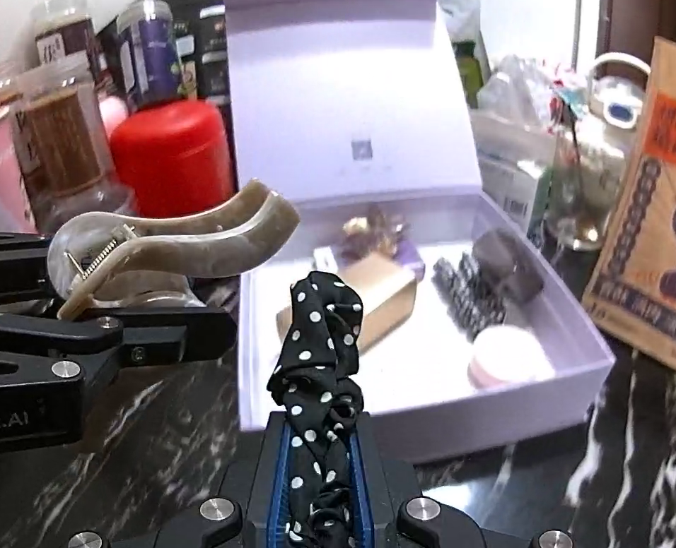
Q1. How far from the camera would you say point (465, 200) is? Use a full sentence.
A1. Along the camera's viewing axis, point (465, 200) is 15.6 inches out.

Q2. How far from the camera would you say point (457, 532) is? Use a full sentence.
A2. Along the camera's viewing axis, point (457, 532) is 2.7 inches out.

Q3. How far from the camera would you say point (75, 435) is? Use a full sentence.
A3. Along the camera's viewing axis, point (75, 435) is 3.2 inches out.

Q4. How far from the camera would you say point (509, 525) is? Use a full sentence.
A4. Along the camera's viewing axis, point (509, 525) is 8.0 inches out.

